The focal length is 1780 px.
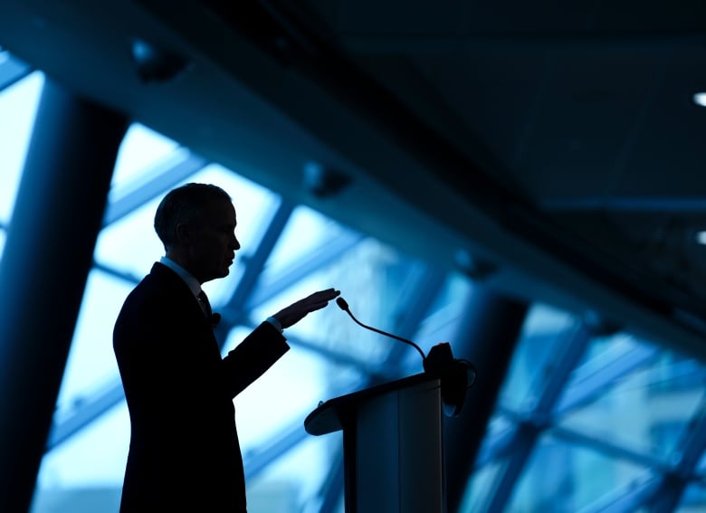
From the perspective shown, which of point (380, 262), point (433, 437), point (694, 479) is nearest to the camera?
point (433, 437)

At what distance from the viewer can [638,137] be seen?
53.4ft

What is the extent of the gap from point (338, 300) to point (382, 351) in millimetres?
18128

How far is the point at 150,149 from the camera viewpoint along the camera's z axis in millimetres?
18094

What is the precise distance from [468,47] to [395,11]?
77cm

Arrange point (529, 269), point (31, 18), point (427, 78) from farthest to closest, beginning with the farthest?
point (529, 269), point (427, 78), point (31, 18)

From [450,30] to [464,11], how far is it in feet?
0.98

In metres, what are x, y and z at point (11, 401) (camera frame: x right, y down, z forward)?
(-2.39, 1.01, 12.41)

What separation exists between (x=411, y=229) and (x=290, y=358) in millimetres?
3388

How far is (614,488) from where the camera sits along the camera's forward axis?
32556mm

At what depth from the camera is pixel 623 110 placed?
1582 centimetres

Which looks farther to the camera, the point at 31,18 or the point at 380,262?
the point at 380,262

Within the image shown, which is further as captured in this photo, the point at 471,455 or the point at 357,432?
the point at 471,455

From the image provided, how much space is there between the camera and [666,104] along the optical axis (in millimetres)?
15562

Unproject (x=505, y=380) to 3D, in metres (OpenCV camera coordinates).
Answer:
(2.07, 1.68, 24.08)

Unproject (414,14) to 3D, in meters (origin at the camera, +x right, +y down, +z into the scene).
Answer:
(0.43, -1.70, 12.52)

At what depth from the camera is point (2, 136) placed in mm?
15260

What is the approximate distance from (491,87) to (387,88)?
1.32 meters

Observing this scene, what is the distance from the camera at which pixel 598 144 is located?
16567mm

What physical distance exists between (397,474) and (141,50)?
6666 millimetres

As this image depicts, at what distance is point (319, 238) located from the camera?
70.6 ft

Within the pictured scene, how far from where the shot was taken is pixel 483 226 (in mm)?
18039

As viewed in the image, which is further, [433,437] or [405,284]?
[405,284]
